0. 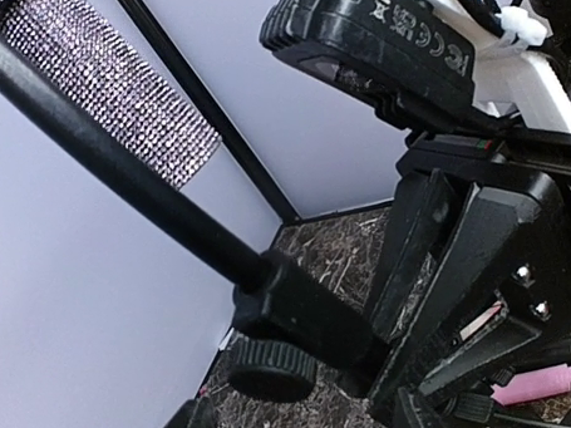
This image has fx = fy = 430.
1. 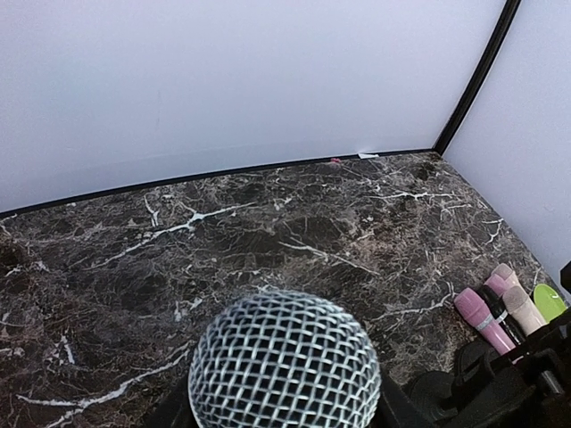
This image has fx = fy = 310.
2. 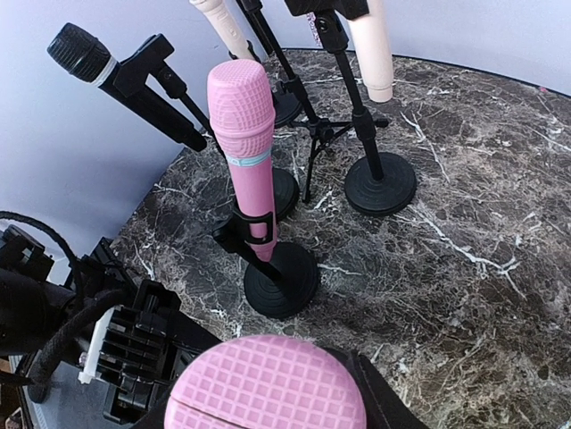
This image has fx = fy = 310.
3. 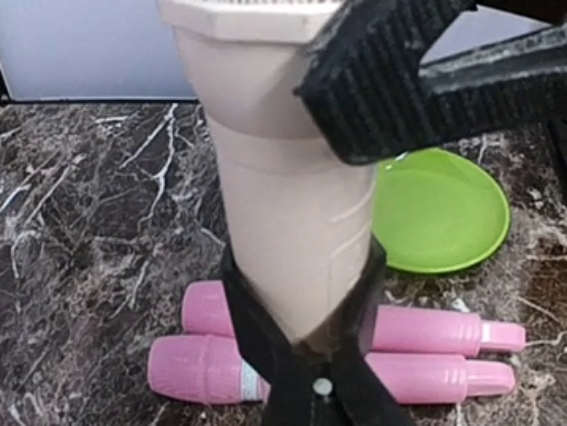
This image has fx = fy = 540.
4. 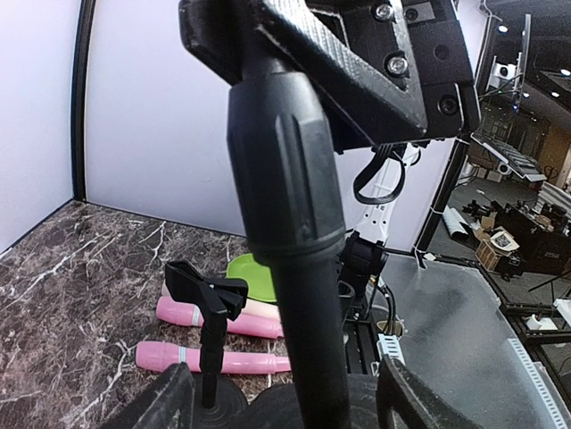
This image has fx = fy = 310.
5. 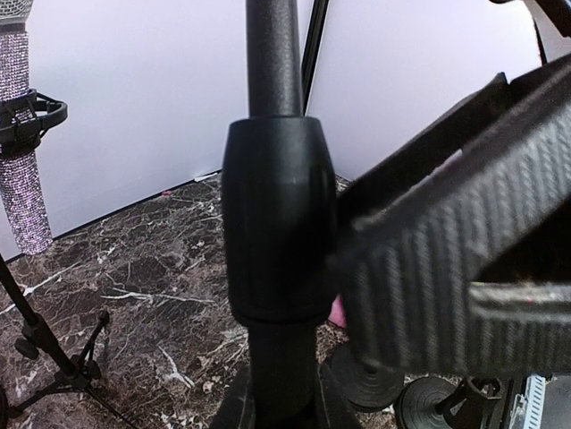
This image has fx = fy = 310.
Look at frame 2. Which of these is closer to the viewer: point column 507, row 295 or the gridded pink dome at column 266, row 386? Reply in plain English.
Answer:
The gridded pink dome at column 266, row 386 is nearer the lens.
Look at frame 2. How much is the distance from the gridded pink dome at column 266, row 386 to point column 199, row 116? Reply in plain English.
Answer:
Approximately 35.9 centimetres.
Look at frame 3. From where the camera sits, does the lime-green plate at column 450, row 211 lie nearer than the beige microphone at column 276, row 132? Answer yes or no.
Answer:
No.
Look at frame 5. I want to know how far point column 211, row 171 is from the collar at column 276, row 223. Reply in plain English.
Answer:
72.4 centimetres or so.
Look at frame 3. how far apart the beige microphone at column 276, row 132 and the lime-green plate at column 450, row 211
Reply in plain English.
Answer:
It's about 39.1 centimetres.
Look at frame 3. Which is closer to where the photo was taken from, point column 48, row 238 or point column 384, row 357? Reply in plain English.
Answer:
I'd say point column 384, row 357.
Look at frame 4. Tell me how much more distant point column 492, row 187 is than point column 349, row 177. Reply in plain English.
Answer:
331.9 centimetres.
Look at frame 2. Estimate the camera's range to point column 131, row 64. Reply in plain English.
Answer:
26.5 centimetres from the camera.
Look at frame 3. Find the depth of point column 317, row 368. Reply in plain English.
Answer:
Roughly 11.3 centimetres from the viewpoint.
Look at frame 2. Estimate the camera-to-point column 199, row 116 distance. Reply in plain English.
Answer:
Estimated at 37.0 centimetres.
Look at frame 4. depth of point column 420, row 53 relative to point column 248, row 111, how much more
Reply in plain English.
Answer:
Approximately 4.1 centimetres.
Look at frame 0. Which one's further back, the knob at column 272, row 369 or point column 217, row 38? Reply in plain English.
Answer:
Point column 217, row 38, by depth.
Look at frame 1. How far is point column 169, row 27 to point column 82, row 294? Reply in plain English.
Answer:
That's roughly 37.3 centimetres.
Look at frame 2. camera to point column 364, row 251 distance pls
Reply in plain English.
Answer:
About 40.1 centimetres from the camera.
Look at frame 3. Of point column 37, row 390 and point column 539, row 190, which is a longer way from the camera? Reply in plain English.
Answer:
Point column 539, row 190 is more distant.
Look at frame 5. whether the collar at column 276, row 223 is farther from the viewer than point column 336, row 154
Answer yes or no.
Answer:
No.
